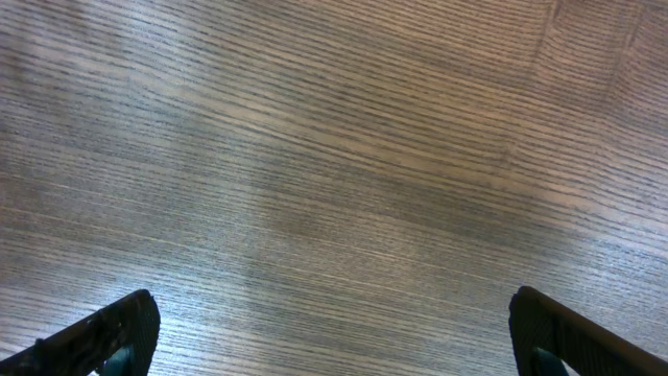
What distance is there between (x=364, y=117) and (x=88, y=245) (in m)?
0.133

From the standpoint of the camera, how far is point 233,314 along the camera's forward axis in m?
0.153

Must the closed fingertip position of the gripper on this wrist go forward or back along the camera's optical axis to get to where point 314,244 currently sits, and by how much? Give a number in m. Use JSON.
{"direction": "forward", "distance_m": 0.056}

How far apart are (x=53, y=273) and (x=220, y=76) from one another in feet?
0.373

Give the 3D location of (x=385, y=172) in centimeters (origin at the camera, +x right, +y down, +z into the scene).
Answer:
(2.2, -0.7, 14.9)

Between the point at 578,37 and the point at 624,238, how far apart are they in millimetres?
94

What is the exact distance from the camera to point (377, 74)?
0.475 feet

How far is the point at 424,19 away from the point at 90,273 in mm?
183

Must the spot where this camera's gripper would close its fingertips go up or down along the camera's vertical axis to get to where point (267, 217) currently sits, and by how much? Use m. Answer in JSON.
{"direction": "up", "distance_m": 0.021}

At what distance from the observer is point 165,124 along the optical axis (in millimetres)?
143

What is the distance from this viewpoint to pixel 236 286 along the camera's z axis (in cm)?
15.1

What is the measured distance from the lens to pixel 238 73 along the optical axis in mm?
143

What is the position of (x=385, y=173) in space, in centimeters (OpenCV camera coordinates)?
(2.2, -0.7, 14.9)

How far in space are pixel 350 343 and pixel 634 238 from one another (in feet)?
0.460

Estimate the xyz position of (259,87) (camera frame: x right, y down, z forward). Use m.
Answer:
(-0.032, -0.043, 0.144)

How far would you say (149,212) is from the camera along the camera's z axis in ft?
0.482

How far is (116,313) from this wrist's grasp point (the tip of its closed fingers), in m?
0.053

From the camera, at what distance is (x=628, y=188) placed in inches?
6.03

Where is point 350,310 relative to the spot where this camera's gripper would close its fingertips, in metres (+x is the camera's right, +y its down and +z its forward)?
(0.008, 0.022, 0.059)

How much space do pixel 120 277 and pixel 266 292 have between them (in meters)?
0.065

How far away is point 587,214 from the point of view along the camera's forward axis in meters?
0.154

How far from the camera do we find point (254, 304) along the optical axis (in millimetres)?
153
